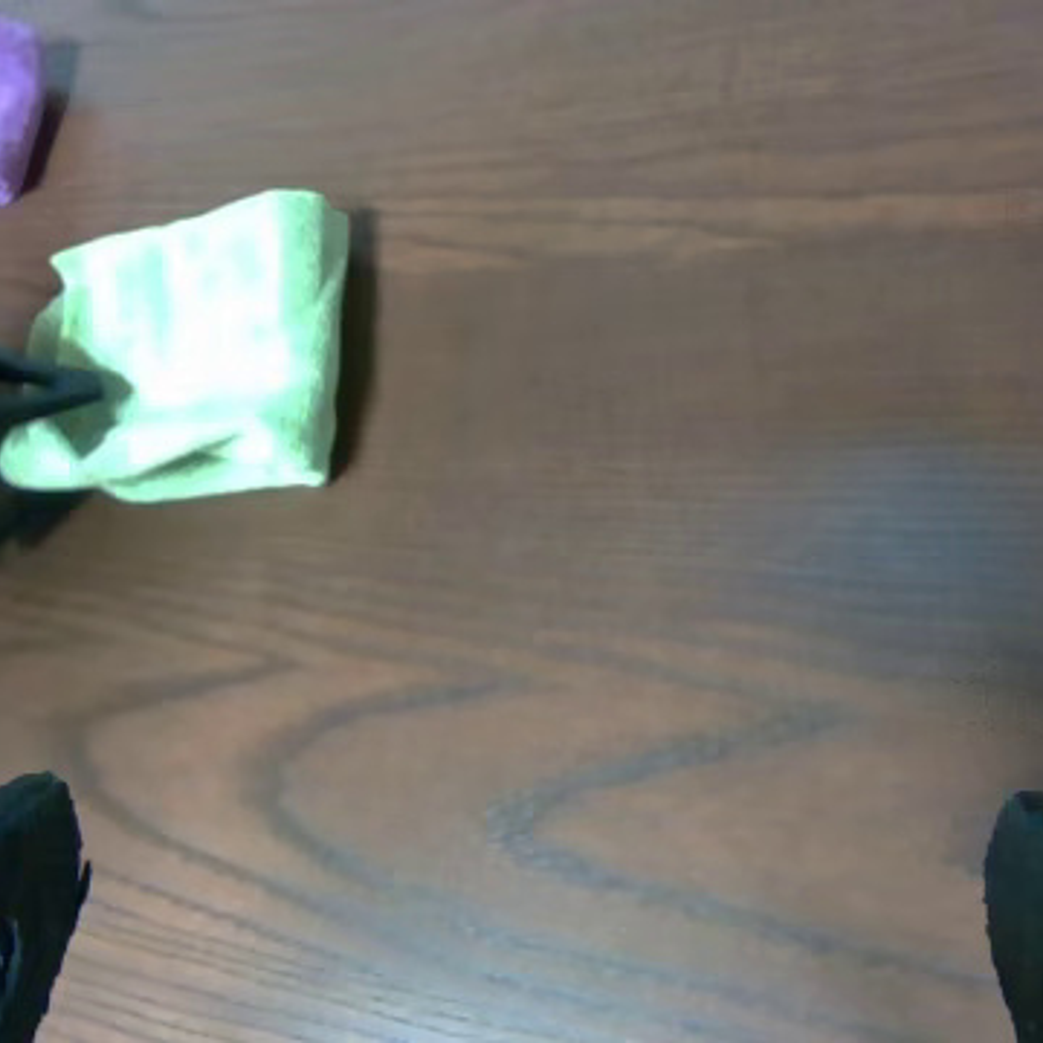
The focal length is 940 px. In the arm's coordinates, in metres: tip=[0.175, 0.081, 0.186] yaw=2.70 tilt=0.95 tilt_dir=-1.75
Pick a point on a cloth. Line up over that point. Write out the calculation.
Cloth: pixel (195, 314)
Where the gripper would land: (771, 948)
Offset right in the picture: about -0.208 m
Offset up in the picture: about 0.247 m
Picture right, in the arm's axes = (cos(yaw), sin(yaw)) = (cos(2.70), sin(2.70)) = (-0.904, 0.427)
Picture up, in the arm's axes = (-sin(yaw), cos(yaw)) = (-0.427, -0.904)
Move = offset right * picture right + offset up * picture up = -0.208 * (-0.904, 0.427) + 0.247 * (-0.427, -0.904) = (0.083, -0.312) m
Goal = tip + move = (0.175, 0.081) + (0.083, -0.312) = (0.258, -0.231) m
Length of the move = sqrt(0.083^2 + (-0.312)^2) = 0.323 m
Lined up to begin with (within 0.02 m)? 0.323 >= 0.02, so no
